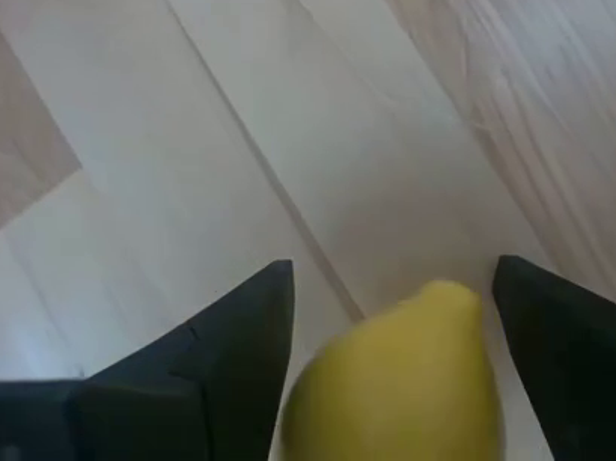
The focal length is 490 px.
**Question:** How far is the yellow toy lemon @ (x=395, y=401) from the end effector fingertips in cm? A rough figure will do. Reply in plain English.
**Answer:** The yellow toy lemon @ (x=395, y=401) sits 3 centimetres from the gripper's fingertips.

